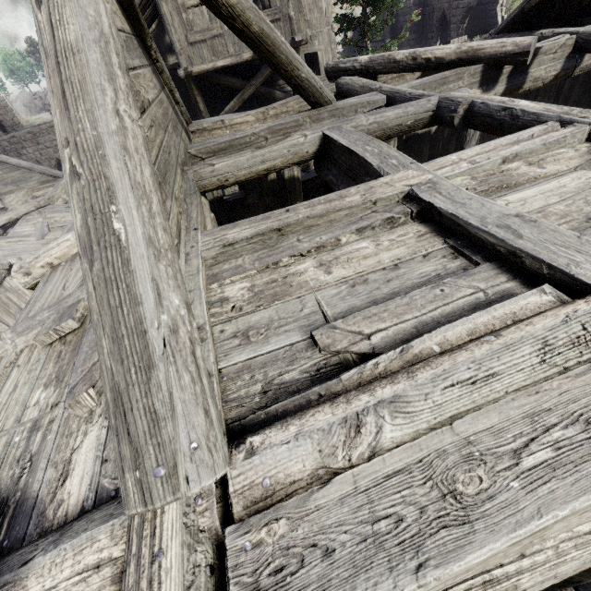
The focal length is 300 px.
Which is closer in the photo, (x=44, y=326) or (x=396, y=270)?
(x=396, y=270)

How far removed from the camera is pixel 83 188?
144 cm

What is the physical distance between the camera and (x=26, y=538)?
1551mm

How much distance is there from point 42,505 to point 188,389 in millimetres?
1290

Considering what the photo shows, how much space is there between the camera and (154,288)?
1.36 m

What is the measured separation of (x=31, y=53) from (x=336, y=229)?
118m

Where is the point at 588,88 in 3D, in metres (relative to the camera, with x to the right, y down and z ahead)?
(10.01, -7.08, 10.09)

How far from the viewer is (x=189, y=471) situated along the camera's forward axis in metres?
1.14

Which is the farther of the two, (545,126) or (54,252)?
(54,252)

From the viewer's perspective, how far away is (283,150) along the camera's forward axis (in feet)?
15.0

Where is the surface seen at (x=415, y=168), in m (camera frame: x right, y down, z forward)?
(1.29, -1.37, 3.19)

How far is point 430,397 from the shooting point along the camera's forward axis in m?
1.32

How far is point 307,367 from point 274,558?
93cm

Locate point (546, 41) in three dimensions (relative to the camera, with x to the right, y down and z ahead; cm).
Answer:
(554, -562, 653)

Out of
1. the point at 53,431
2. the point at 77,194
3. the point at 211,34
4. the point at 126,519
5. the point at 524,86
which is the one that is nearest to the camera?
the point at 126,519

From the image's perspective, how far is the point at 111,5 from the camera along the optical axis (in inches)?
135

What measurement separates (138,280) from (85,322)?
1.99m

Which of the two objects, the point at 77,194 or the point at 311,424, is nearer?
the point at 311,424

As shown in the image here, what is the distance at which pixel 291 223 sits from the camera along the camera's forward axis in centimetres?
278

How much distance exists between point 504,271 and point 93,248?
2.44m

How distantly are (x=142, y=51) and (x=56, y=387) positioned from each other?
4.97m

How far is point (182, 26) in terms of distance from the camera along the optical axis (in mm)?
10992

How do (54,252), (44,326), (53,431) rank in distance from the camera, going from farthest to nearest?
(54,252)
(44,326)
(53,431)
